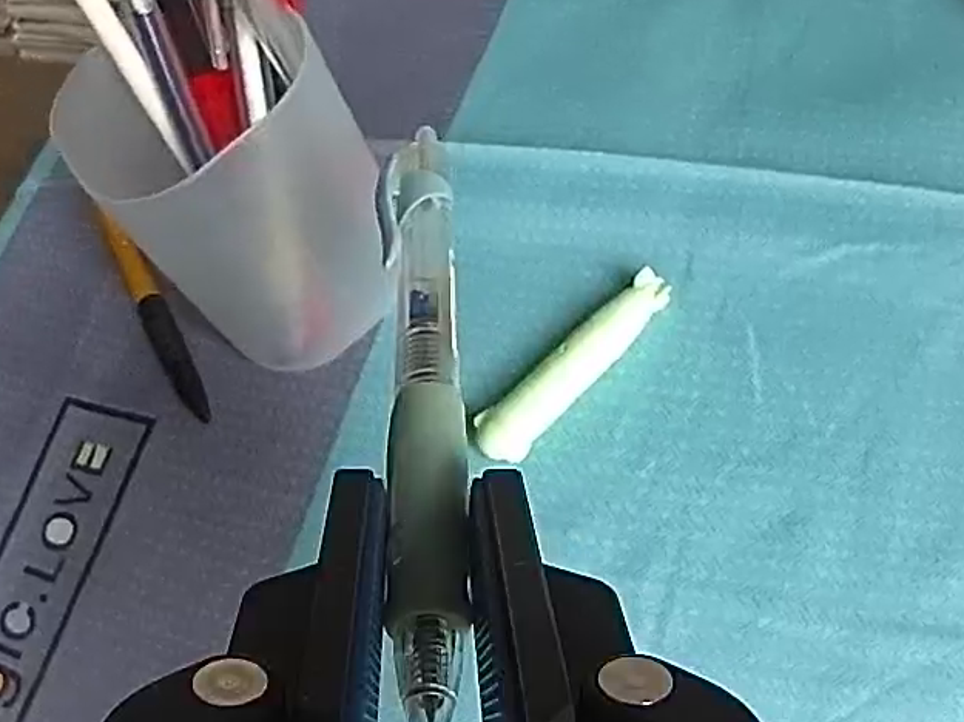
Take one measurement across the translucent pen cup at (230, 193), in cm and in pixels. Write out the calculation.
Real size ≈ 6.4 cm
Edges: (139, 243), (356, 126)
Size in pixels = √((356 − 139)² + (243 − 126)²) = 247 px
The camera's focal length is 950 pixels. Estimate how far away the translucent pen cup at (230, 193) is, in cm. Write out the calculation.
Distance from the camera = focal length × real size ÷ size in pixels = 950 × 6.4 ÷ 247 = 24.6 cm
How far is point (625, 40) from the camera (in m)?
0.323
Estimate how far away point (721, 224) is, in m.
0.272
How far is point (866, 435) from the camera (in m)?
0.226
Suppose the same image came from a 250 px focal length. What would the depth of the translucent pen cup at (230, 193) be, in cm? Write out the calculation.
Distance from the camera = focal length × real size ÷ size in pixels = 250 × 6.4 ÷ 247 = 6.5 cm
